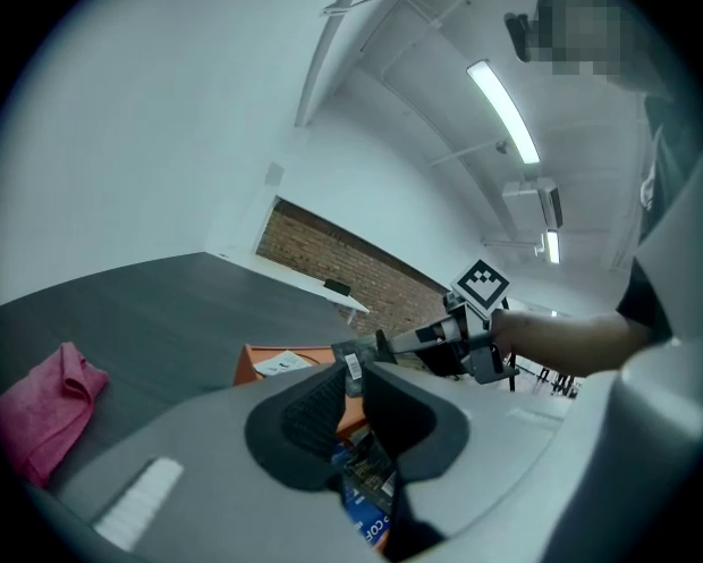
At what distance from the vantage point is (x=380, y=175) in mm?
1815

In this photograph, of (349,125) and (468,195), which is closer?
(349,125)

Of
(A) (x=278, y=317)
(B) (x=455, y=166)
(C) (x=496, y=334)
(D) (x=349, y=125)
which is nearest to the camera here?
(C) (x=496, y=334)

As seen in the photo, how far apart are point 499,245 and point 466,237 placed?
0.884 metres

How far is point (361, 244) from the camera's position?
204.2 centimetres

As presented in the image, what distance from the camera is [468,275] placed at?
0.190m

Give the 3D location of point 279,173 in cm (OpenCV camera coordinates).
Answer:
(-63.4, -95.6, 130.0)

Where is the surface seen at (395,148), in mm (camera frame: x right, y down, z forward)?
(547, -1674, 1797)

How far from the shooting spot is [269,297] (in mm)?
603

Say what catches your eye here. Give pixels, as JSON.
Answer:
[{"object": "blue packet", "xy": [369, 513]}, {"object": "thin dark packet", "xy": [352, 362]}]

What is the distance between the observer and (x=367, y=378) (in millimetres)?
93

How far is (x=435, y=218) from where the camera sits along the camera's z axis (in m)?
2.271

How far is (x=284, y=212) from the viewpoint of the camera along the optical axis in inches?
64.24

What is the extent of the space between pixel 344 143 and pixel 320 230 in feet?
3.335

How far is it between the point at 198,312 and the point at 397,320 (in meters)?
2.537

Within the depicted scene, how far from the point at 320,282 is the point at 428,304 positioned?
1.989 meters

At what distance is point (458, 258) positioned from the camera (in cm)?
265.2
